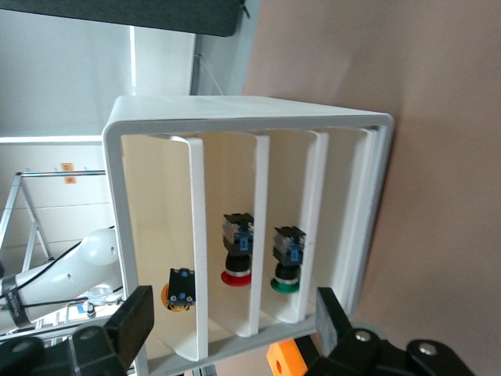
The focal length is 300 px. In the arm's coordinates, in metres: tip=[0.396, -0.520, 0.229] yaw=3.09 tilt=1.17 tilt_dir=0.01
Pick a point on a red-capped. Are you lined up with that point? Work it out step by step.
Red-capped: pixel (236, 251)
Spot straight below the gripper: (495, 245)
Gap right in the image ≈ -0.155 m
Gap up in the image ≈ -0.027 m
Image right, in the arm's axes = (cos(yaw), sin(yaw)) = (cos(3.09), sin(3.09)) = (-0.999, 0.052)
Image up, in the arm's axes = (-sin(yaw), cos(yaw)) = (-0.052, -0.999)
Move = gap right × image right + gap up × image up = -0.155 × (-0.999, 0.052) + (-0.027) × (-0.052, -0.999) = (0.156, 0.019) m
New position = tip + move = (0.396, -0.520) + (0.156, 0.019) = (0.552, -0.501) m
Length of the move = √(0.156² + 0.019²) = 0.157 m
Lined up (within 0.02 m)? 0.157 ≥ 0.02, so no
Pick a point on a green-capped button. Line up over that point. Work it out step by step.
Green-capped button: pixel (287, 262)
Spot straight below the gripper: (495, 245)
Gap right in the image ≈ -0.158 m
Gap up in the image ≈ -0.053 m
Image right, in the arm's axes = (cos(yaw), sin(yaw)) = (cos(3.09), sin(3.09)) = (-0.999, 0.052)
Image up, in the arm's axes = (-sin(yaw), cos(yaw)) = (-0.052, -0.999)
Move = gap right × image right + gap up × image up = -0.158 × (-0.999, 0.052) + (-0.053) × (-0.052, -0.999) = (0.161, 0.045) m
New position = tip + move = (0.396, -0.520) + (0.161, 0.045) = (0.557, -0.475) m
Length of the move = √(0.161² + 0.045²) = 0.167 m
Already lined up (within 0.02 m)? 0.167 ≥ 0.02, so no
